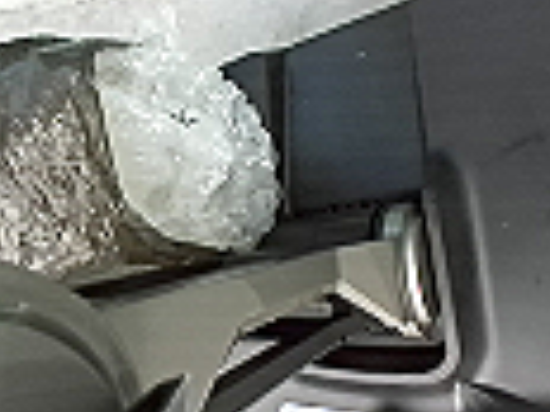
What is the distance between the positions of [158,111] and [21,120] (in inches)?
3.48

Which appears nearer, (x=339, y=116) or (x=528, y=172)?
(x=528, y=172)

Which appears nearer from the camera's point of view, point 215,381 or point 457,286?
point 215,381

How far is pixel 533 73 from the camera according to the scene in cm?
37.6

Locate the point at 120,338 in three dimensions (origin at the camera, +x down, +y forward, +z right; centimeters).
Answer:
(4.5, 14.3, -5.2)

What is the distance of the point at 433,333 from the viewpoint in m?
0.376

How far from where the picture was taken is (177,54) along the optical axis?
35.3 cm

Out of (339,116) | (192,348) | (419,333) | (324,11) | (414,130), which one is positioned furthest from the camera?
(324,11)

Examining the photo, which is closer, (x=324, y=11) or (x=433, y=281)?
(x=433, y=281)

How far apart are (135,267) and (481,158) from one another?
0.314 metres

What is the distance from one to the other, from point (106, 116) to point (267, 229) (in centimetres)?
18.5

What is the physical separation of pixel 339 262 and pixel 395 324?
96 millimetres

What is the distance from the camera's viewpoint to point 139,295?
0.164 m

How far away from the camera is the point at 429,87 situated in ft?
1.385

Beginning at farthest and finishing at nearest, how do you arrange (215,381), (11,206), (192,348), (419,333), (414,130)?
(414,130) > (419,333) > (11,206) > (215,381) > (192,348)

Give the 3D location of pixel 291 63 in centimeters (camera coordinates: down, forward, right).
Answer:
(-18.9, 56.5, 2.2)

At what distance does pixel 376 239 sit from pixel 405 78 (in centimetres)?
20.6

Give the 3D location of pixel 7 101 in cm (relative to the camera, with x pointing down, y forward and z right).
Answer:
(-6.7, 27.2, -17.3)

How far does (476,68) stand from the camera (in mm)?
399

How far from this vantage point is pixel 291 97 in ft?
1.848

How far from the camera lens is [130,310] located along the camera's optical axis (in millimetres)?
153

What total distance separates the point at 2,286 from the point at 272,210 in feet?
1.138

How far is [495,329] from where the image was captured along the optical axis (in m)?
0.382
